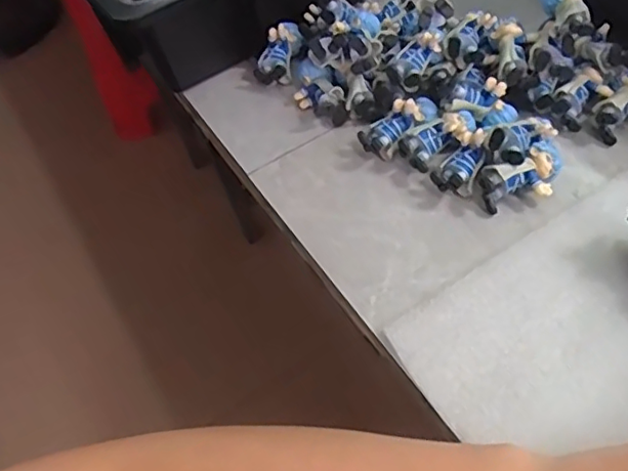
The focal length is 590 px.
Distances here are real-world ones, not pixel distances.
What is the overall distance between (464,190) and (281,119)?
0.166 metres

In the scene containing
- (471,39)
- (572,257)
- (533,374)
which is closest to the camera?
(533,374)

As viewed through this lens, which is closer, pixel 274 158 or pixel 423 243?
pixel 423 243

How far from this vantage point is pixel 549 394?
0.322 metres

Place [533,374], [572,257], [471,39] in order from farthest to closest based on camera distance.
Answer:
1. [471,39]
2. [572,257]
3. [533,374]

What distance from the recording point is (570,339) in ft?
1.106

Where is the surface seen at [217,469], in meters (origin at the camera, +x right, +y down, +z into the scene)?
(-0.043, 0.106, 0.278)

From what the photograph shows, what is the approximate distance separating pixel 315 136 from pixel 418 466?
10.67 inches

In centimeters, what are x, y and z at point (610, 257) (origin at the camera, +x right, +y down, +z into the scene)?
(19.3, 1.5, 36.6)

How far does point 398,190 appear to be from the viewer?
1.398 ft

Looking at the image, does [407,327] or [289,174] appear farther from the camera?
[289,174]

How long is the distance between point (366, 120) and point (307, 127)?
4.7cm

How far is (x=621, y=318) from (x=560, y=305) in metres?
0.037

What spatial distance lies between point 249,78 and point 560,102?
0.858 ft

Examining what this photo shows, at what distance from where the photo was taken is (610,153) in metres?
0.419

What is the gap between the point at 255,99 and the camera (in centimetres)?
50.6

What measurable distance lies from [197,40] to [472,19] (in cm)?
21.9

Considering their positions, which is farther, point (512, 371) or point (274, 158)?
point (274, 158)

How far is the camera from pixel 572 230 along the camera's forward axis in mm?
377

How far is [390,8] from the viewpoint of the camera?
522mm

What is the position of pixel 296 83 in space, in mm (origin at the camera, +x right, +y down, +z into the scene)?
(-14, -125, 493)

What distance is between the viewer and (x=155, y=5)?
0.430 metres

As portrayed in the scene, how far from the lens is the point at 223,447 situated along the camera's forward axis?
0.936ft
